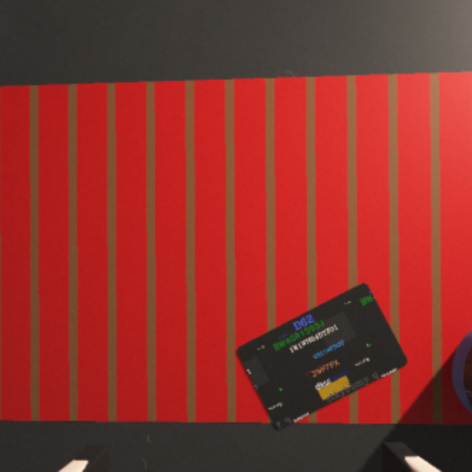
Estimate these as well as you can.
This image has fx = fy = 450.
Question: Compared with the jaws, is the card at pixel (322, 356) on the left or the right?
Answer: Right, I think.

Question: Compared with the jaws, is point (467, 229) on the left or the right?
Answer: Right, I think.

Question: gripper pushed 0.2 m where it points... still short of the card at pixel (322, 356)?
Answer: no

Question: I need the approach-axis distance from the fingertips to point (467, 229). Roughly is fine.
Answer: 0.10 m or so.

